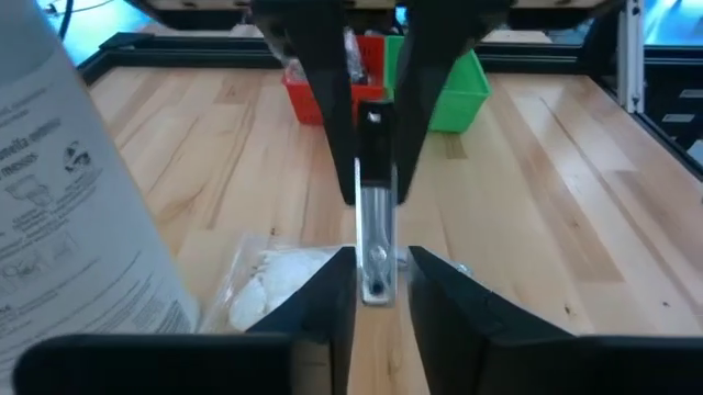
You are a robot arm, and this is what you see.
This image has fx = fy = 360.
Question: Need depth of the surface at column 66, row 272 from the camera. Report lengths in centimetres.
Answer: 13.0

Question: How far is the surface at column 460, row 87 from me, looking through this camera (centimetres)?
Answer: 45.4

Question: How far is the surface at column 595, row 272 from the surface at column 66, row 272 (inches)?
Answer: 13.1

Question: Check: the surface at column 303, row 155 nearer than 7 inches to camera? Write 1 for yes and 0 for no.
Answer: 0

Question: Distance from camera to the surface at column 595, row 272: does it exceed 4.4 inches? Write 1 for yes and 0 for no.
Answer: 1

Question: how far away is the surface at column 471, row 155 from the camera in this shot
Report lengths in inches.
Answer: 15.2

